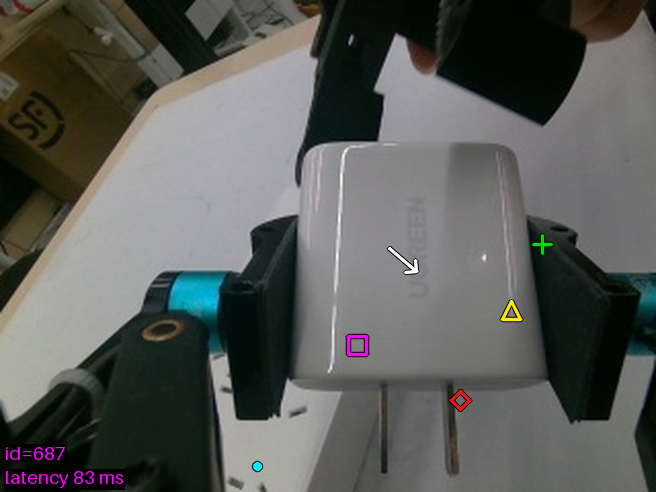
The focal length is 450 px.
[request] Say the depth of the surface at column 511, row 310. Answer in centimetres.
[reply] 7.4 cm
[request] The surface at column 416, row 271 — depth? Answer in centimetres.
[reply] 7.8 cm
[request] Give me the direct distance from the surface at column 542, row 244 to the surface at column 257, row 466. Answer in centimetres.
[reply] 13.3 cm
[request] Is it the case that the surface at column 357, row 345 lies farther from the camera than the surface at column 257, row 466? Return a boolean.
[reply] false
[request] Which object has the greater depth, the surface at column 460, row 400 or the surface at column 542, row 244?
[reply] the surface at column 460, row 400
